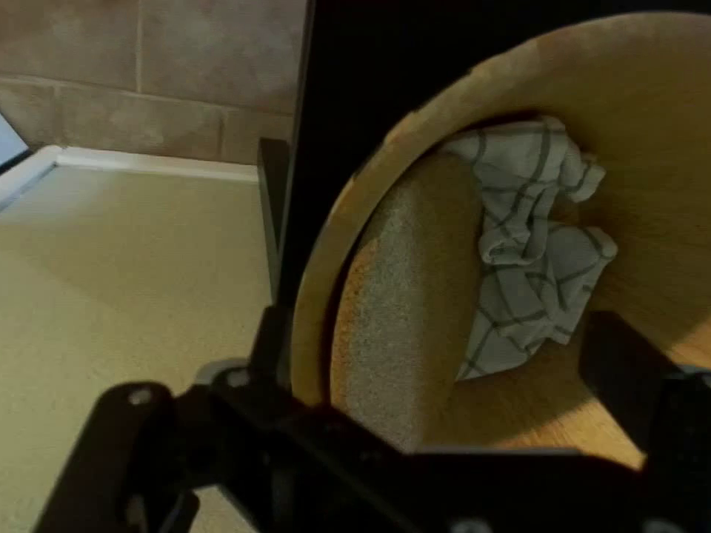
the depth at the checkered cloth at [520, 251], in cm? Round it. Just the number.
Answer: 37
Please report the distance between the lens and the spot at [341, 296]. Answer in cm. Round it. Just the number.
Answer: 25
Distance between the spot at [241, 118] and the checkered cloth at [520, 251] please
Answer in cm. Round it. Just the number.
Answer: 78
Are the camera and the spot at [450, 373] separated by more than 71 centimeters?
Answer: no
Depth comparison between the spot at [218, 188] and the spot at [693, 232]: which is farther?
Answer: spot at [218, 188]
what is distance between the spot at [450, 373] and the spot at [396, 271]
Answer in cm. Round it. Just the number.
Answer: 13
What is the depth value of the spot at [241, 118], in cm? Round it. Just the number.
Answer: 103
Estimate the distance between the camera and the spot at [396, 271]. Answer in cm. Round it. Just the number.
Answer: 26
